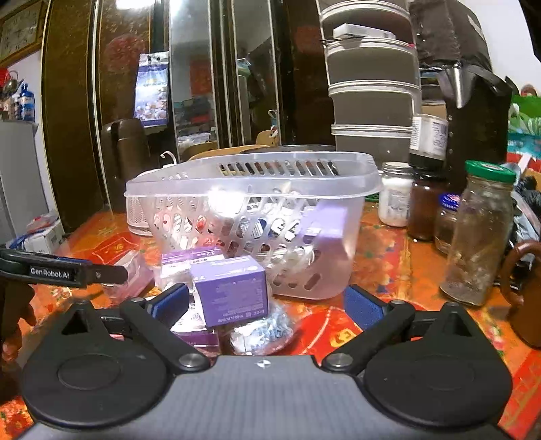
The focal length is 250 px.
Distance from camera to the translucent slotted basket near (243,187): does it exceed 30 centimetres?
Nope
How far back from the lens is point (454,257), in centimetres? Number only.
20.8
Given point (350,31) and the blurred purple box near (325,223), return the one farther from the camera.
point (350,31)
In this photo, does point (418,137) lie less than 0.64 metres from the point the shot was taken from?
Yep
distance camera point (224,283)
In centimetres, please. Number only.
17.0
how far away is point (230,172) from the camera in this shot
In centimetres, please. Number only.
40.5
